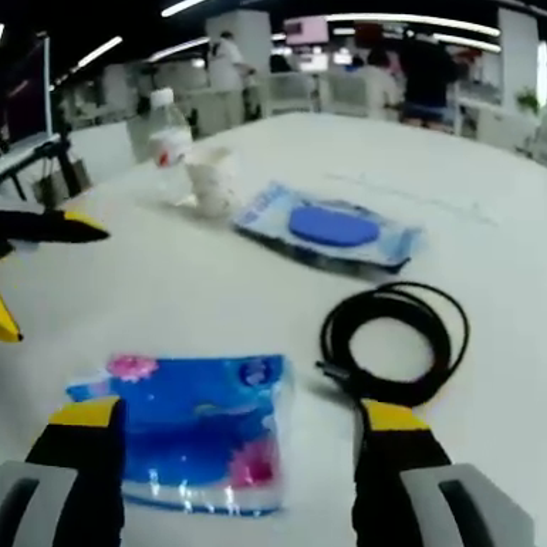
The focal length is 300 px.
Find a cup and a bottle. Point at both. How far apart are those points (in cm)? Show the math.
Cup: at (210, 169), depth ≈ 34.5 cm
Bottle: at (169, 130), depth ≈ 37.9 cm
Difference in the image plane ≈ 9.7 cm
Depth difference = 37.9 − 34.5 = 3.4 cm
Total distance = √(difference in the image plane² + depth difference²) = √(9.7² + 3.4²) = 10.3 cm
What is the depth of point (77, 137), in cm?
174.6
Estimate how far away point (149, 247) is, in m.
0.359
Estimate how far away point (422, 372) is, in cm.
17.3
